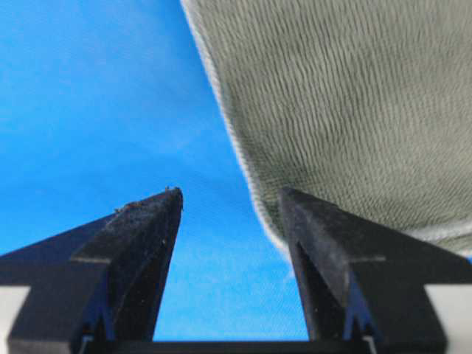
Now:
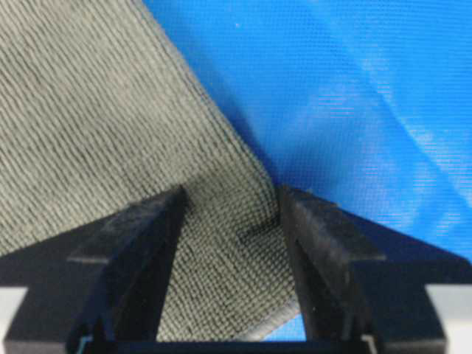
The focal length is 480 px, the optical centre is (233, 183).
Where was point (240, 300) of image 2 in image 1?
out of view
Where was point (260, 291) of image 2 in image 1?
out of view
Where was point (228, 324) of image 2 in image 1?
out of view
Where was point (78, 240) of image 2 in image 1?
on the gripper
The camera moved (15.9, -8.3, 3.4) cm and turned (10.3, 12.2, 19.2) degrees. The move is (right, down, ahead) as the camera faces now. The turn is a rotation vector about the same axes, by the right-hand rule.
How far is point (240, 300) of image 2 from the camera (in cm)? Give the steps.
Same point in image 1: out of view, so can't triangulate
Depth ~ 17.0 cm
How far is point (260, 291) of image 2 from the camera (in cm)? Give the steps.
Same point in image 1: out of view, so can't triangulate
Depth ~ 16.9 cm
